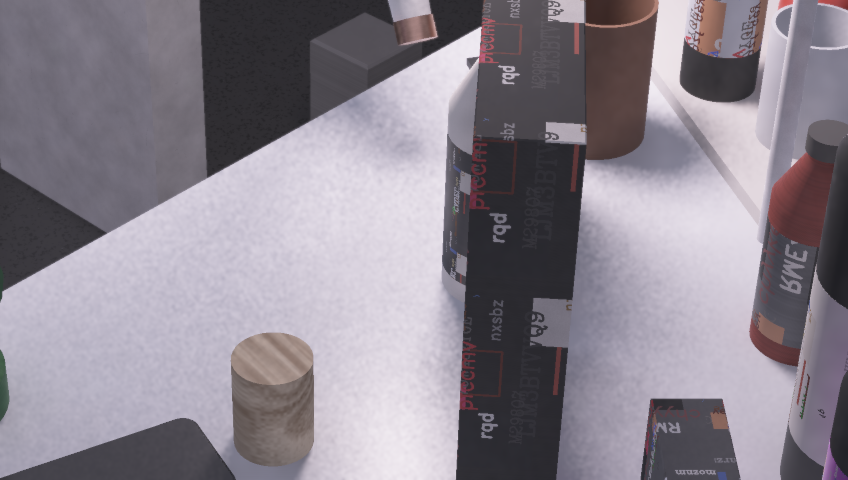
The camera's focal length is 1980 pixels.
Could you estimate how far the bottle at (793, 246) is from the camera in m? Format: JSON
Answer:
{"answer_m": 1.25}
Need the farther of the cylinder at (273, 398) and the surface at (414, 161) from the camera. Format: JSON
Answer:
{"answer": "surface at (414, 161)"}
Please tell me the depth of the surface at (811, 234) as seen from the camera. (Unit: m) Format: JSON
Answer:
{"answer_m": 1.24}
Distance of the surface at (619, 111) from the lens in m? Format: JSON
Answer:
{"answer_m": 1.47}
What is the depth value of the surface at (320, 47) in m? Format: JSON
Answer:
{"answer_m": 2.60}
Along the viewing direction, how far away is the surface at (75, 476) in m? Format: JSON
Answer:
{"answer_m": 1.19}
